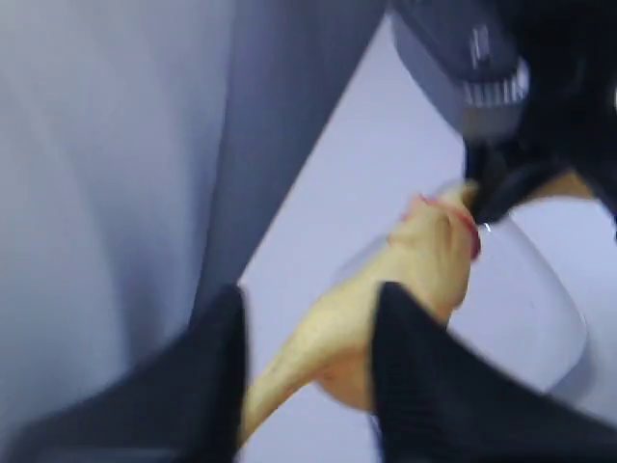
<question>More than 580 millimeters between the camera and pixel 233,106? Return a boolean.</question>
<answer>True</answer>
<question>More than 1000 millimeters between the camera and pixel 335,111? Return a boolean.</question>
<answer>False</answer>
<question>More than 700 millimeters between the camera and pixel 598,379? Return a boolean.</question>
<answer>False</answer>
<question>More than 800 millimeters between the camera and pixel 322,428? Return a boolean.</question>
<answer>False</answer>
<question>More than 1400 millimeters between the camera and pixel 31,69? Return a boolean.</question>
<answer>False</answer>
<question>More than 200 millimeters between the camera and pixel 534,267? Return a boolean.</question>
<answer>True</answer>
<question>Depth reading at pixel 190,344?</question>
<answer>About 85 millimeters</answer>
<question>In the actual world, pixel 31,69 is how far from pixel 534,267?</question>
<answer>About 681 millimeters</answer>
